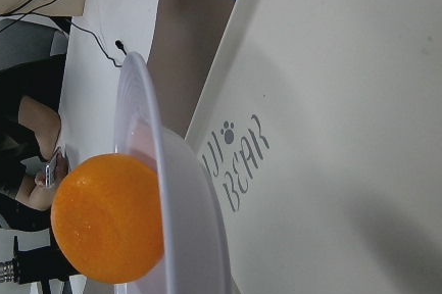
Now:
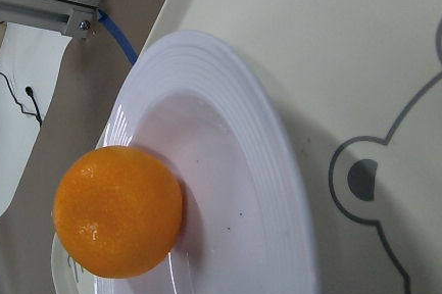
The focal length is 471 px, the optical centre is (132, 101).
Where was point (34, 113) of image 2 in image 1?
[127, 65]
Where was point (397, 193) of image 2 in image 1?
out of view
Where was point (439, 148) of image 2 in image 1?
out of view
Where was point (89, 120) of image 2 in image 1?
[193, 58]
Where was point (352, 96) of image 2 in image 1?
out of view
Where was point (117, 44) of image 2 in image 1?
out of view
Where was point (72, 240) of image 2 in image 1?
moved
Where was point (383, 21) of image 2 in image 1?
out of view
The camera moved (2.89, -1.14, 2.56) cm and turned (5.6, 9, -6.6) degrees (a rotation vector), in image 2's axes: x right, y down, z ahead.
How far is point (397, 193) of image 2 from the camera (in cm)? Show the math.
Match in image 1: out of view, so can't triangulate
Depth ≈ 17.9 cm
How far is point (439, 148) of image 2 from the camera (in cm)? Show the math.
Match in image 1: out of view, so can't triangulate
Depth ≈ 16.7 cm
